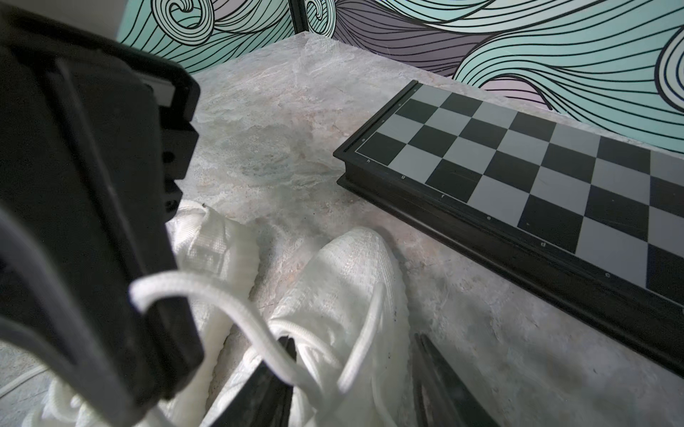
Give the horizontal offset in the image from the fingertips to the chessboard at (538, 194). 14.5 centimetres right.
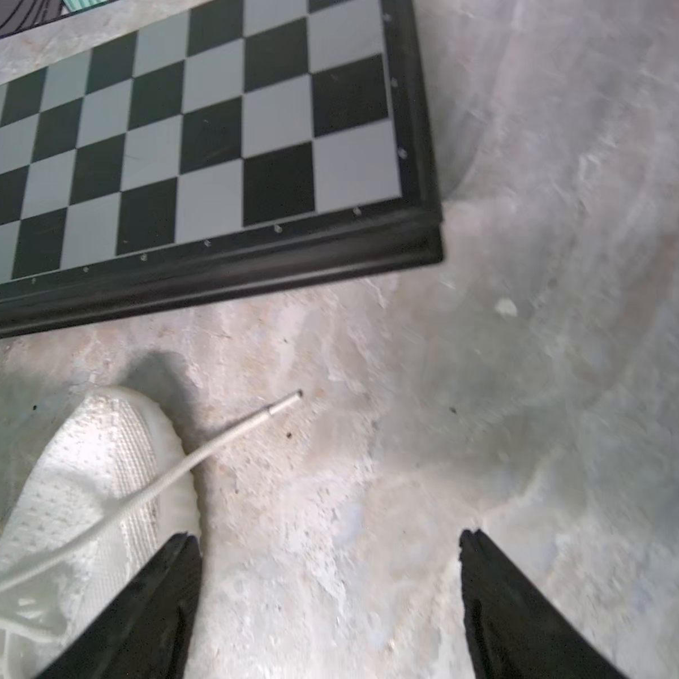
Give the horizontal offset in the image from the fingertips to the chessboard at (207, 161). 5.8 centimetres left.
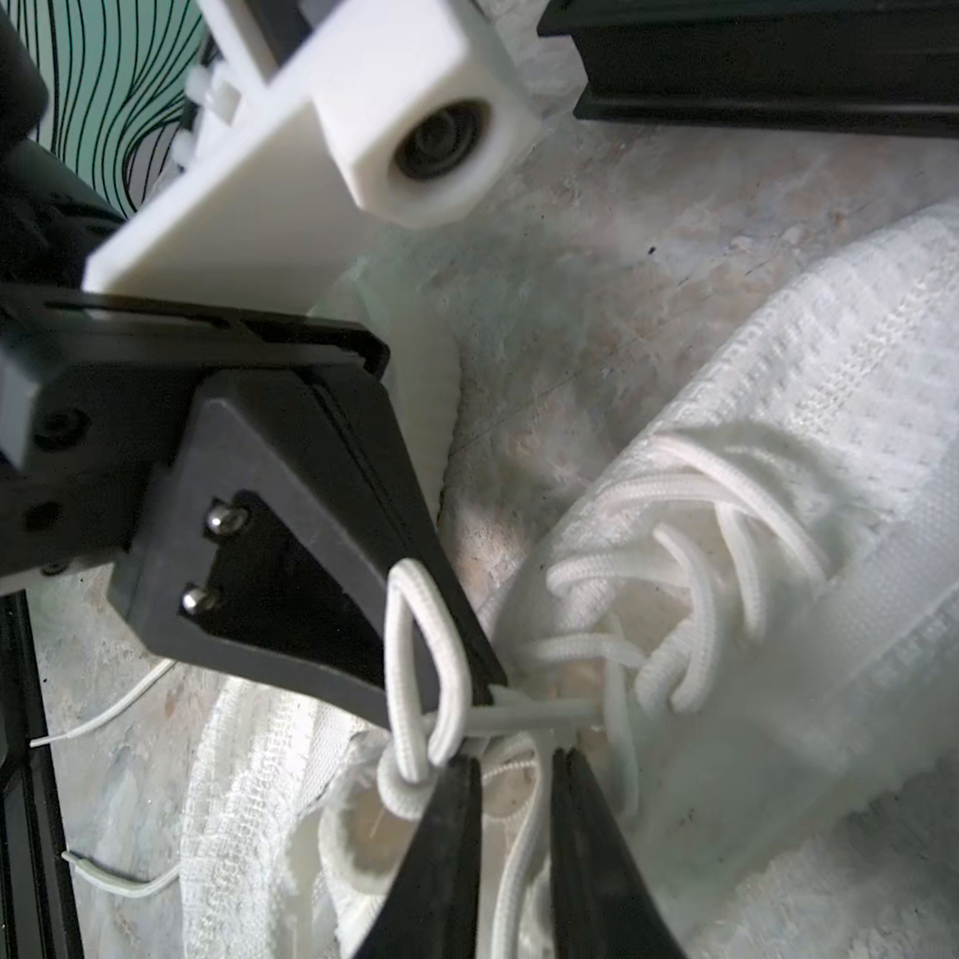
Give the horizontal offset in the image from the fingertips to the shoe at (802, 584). 5.9 centimetres right.
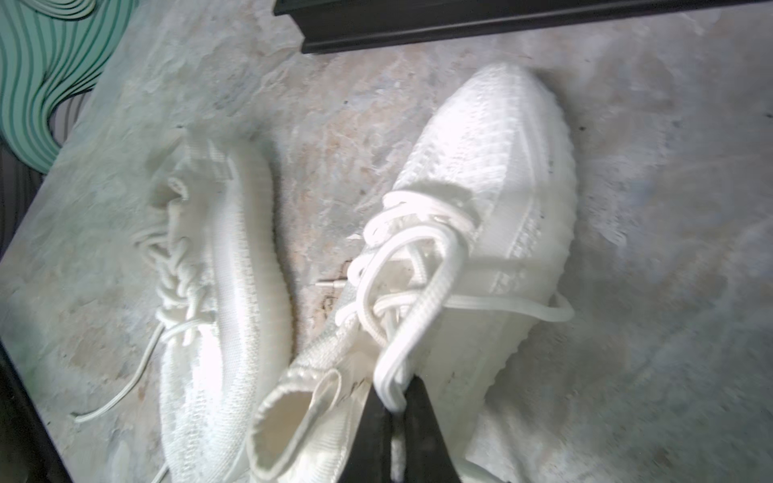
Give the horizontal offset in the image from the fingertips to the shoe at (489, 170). 4.5 centimetres right.
